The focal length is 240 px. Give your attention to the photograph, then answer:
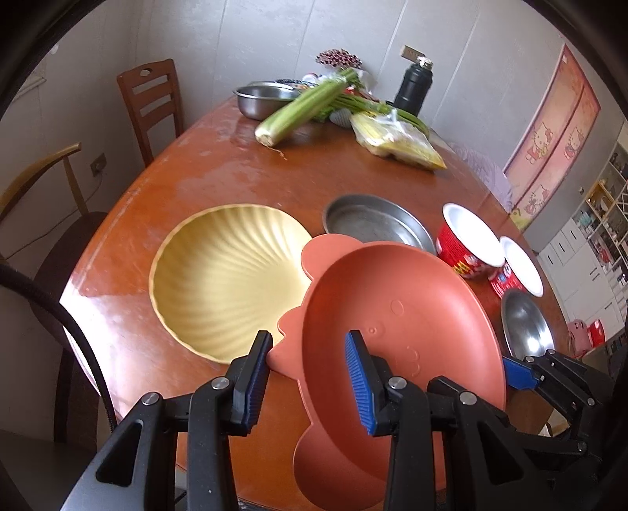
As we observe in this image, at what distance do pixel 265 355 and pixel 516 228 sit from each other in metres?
0.71

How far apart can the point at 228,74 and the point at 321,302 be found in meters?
1.25

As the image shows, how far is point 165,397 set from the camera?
0.13m

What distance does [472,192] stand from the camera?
500mm

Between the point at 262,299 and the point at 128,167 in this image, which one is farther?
the point at 128,167

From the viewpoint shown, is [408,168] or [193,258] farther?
[408,168]

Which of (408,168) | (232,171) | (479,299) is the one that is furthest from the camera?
(408,168)

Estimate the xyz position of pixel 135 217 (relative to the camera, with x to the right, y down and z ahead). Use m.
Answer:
(-0.206, -0.066, 0.222)

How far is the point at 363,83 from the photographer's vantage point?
55.2cm

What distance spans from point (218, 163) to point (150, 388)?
31.0 centimetres

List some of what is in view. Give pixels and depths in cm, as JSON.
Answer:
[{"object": "shallow steel pan", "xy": [377, 224], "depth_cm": 29.4}, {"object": "yellow bag", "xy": [397, 139], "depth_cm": 40.5}, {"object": "terracotta animal-shaped plate", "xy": [397, 315], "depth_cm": 15.1}, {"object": "yellow shell-shaped plate", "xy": [228, 279], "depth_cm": 19.8}, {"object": "black flask", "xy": [414, 86], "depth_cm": 56.7}, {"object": "round wooden table", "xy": [220, 165], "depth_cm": 31.2}]

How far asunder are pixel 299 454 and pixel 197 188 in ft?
0.99

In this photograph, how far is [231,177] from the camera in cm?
29.8

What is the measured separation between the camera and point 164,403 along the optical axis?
0.215 ft

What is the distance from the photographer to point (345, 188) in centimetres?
33.5

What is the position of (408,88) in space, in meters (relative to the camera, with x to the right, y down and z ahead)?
(0.327, -0.624, 0.582)

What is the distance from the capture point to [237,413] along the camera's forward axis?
67 millimetres

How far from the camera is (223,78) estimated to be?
2.668 feet
